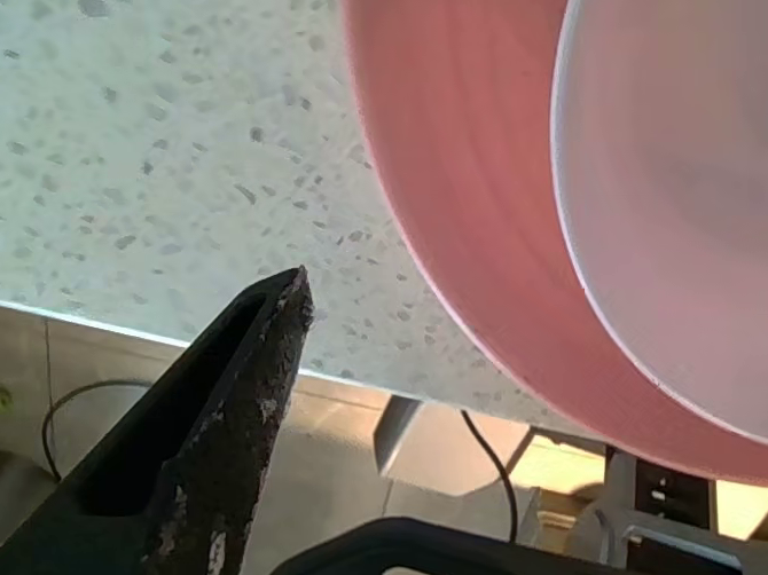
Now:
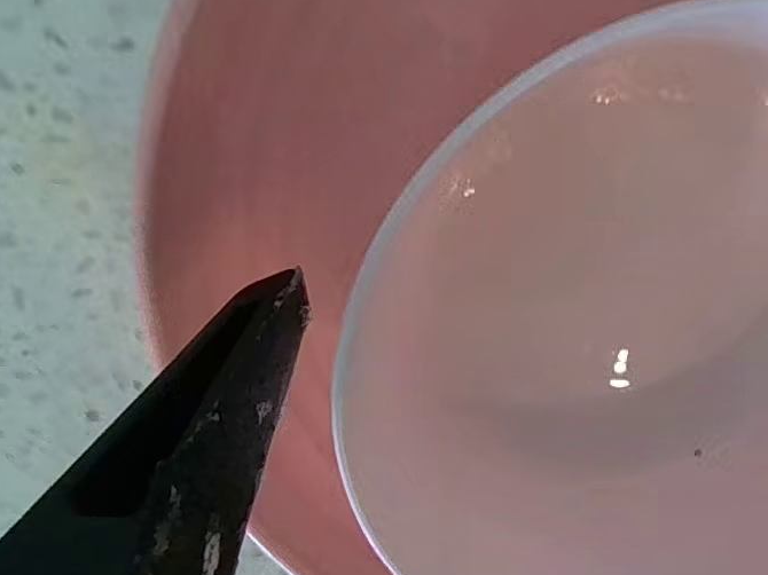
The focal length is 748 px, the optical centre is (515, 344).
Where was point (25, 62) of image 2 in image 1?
out of view
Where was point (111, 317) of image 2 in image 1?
[289, 15]
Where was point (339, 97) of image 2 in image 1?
out of view
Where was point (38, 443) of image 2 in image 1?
[202, 160]
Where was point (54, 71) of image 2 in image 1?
out of view
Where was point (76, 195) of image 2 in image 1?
out of view
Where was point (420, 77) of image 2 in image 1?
out of view
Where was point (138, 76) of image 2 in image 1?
out of view
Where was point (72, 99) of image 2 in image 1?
out of view
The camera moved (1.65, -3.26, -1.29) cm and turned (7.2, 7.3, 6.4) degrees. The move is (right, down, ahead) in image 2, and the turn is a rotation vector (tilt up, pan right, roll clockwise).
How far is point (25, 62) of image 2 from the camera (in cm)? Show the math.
In image 1: out of view, so can't triangulate
Depth ≈ 12.8 cm
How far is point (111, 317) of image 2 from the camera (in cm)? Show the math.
In image 1: (289, 15)
Lens distortion: small
Without the rotation = (289, 15) rotated by (-7.2, -7.3, -6.4) degrees = (162, 141)
Shift in y = 141 - 317 = -176 px
Pixels from centre = 141 - 344 = -203 px
Depth = (focal length · move down - pixels from centre · move ahead) / shift = (748 · (-3.26) - (-203) · (-1.29)) / (-176) = (-2438.48 - 261.87) / (-176) = -2700.35 / (-176) = 15.3 cm
